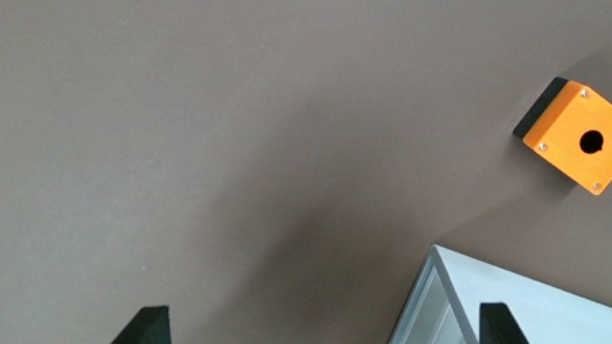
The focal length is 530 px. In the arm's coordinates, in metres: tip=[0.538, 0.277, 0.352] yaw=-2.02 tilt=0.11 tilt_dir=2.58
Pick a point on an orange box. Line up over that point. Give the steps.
Orange box: pixel (582, 137)
Spot straight below the gripper: (348, 103)
Offset right in the image ≈ 0.211 m
Offset up in the image ≈ -0.026 m
Image right, in the arm's axes = (cos(yaw), sin(yaw)) = (cos(-2.02), sin(-2.02)) = (-0.434, -0.901)
Image up, in the arm's axes = (-sin(yaw), cos(yaw)) = (0.901, -0.434)
Move = offset right × image right + offset up × image up = 0.211 × (-0.434, -0.901) + (-0.026) × (0.901, -0.434) = (-0.115, -0.179) m
Target = tip + move = (0.538, 0.277) + (-0.115, -0.179) = (0.423, 0.098) m
Length of the move = √((-0.115)² + (-0.179)²) = 0.213 m
Lined up already (within 0.02 m)? 0.213 ≥ 0.02, so no
